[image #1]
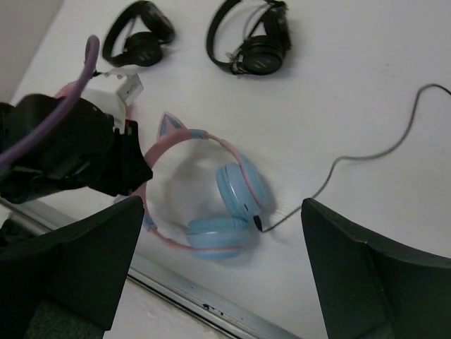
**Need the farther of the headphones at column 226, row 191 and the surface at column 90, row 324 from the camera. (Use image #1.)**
headphones at column 226, row 191

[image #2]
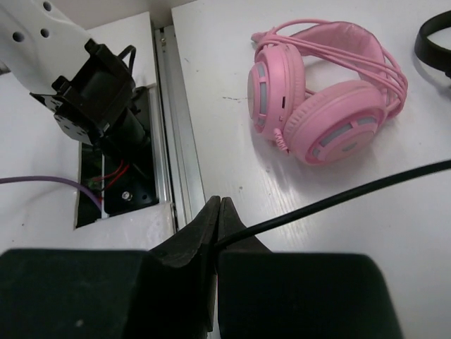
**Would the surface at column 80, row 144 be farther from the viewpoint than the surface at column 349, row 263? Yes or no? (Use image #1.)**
yes

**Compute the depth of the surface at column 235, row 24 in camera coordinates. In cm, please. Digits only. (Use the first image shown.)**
52.6

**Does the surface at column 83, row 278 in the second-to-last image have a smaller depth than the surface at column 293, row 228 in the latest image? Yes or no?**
yes

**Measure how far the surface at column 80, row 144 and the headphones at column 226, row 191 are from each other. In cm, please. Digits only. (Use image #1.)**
19.0

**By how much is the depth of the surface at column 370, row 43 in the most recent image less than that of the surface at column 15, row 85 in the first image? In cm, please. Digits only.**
33.7

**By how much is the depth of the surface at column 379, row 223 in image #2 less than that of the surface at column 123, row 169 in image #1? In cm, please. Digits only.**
6.1

